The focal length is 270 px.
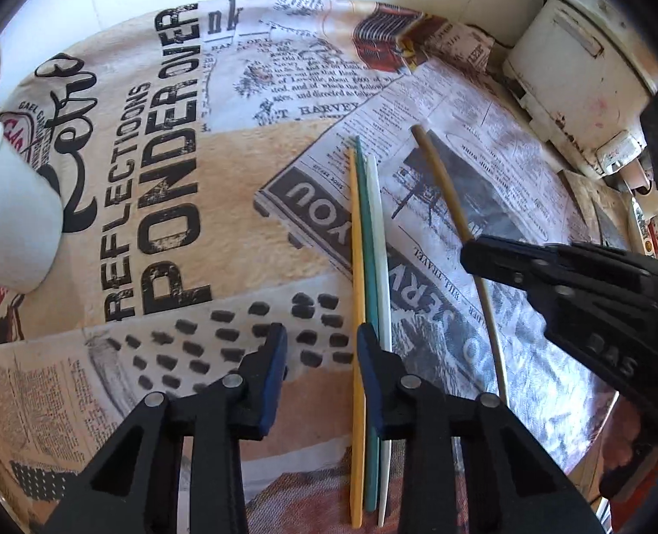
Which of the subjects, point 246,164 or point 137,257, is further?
point 246,164

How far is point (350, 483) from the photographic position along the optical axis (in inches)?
4.29

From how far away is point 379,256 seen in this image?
0.468 feet

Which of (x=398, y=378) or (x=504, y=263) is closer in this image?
(x=398, y=378)

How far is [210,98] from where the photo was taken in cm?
16.1

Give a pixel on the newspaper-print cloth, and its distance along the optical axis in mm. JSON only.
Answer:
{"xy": [192, 254], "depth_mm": 129}

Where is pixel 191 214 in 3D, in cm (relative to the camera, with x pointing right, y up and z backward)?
(-7.7, 3.0, -13.4)

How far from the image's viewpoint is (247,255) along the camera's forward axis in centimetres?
13.4

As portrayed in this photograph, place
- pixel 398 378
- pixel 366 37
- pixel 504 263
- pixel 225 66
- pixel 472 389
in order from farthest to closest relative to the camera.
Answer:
pixel 366 37, pixel 225 66, pixel 472 389, pixel 504 263, pixel 398 378

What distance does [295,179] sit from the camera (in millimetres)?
151

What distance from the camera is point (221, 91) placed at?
0.538 ft

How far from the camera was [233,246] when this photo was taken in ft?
0.440

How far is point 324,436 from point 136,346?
4.30 inches

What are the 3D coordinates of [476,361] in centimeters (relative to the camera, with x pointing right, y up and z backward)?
(9.3, -6.0, -14.2)

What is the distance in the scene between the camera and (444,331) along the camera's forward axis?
14.1cm

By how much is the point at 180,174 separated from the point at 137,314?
0.088 m

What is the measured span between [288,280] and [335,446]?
0.091 metres

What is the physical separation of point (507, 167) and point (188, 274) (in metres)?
0.274

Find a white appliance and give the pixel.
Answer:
(582, 73)
